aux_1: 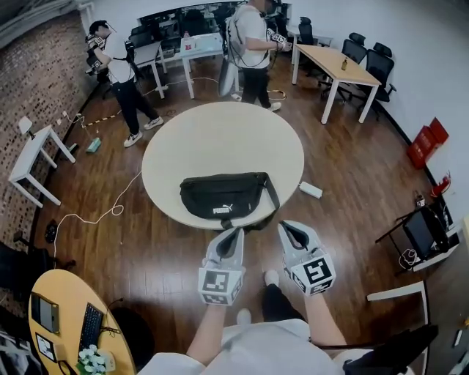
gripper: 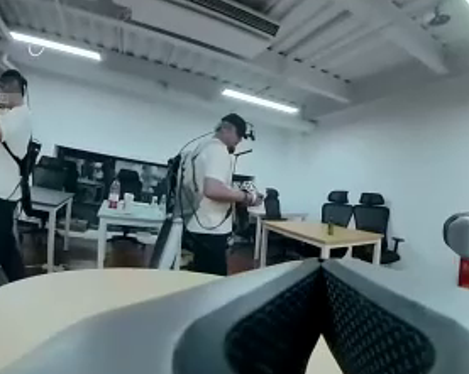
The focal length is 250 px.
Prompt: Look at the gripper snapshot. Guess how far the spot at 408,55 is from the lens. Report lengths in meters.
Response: Looks like 2.40 m.

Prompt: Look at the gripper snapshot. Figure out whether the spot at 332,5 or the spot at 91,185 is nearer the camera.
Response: Pretty sure it's the spot at 332,5.

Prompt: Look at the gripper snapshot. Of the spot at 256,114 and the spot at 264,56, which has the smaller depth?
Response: The closer one is the spot at 264,56.

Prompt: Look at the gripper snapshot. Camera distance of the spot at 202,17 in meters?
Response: Looks like 2.12 m.

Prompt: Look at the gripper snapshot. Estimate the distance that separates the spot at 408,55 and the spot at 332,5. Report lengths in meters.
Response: Close to 1.35 m.

